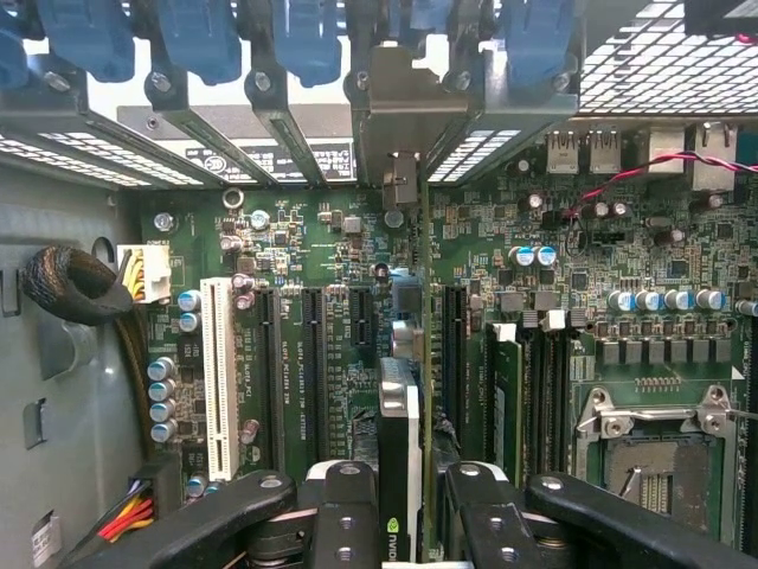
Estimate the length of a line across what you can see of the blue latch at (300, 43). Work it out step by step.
Actual span ≈ 1.1 cm
Edges: (275, 44), (339, 42)
Apparent span = √((339 - 275)² + (44 - 42)²) = 64 px
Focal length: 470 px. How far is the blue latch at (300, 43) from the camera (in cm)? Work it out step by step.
Depth = focal length × actual span / apparent span = 470 × 1.1 / 64 = 8.1 cm
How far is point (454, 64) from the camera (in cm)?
9.4
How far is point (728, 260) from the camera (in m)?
0.21
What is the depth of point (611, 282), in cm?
20.9
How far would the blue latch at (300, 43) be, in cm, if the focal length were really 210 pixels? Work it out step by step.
Depth = focal length × actual span / apparent span = 210 × 1.1 / 64 = 3.6 cm
